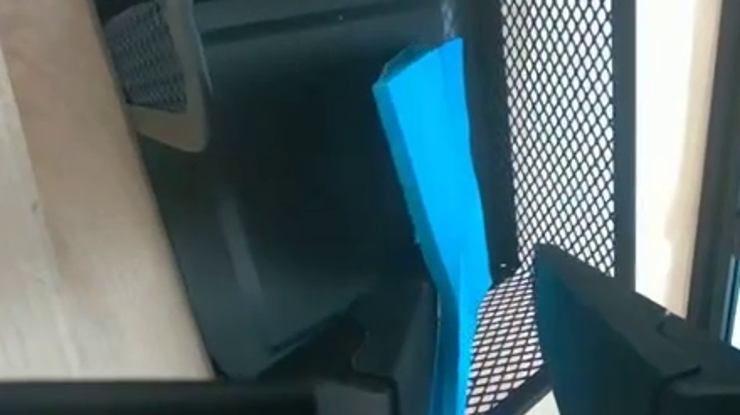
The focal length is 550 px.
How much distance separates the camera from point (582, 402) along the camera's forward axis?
7.8 cm

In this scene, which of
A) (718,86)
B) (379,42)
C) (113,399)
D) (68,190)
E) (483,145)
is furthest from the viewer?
(718,86)

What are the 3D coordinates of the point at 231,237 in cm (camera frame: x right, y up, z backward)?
(-3.2, -0.7, -13.3)

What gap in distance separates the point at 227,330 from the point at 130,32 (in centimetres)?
7.4

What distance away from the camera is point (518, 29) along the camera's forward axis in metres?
0.153

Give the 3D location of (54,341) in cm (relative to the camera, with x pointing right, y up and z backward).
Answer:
(-6.3, -2.7, -11.8)

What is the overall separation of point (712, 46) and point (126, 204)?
0.269 meters

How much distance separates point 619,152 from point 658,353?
0.294ft

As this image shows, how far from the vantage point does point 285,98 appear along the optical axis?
0.132 metres

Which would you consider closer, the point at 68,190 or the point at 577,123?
the point at 68,190

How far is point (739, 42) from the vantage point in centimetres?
25.0

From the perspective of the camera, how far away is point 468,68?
0.159 meters

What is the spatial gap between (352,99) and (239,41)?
1.29 inches

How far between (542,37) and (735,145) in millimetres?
184

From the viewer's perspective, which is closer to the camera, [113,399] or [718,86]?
[113,399]

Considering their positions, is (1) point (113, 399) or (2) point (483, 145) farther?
(2) point (483, 145)

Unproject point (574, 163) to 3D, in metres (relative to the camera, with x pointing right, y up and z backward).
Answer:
(0.059, 0.013, -0.152)

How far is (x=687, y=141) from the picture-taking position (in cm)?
25.7

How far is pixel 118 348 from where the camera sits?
4.91 inches

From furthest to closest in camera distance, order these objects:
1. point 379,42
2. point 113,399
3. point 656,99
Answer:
point 656,99 > point 379,42 > point 113,399

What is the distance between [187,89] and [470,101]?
103 mm

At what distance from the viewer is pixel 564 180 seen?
0.516ft

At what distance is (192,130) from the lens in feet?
0.263
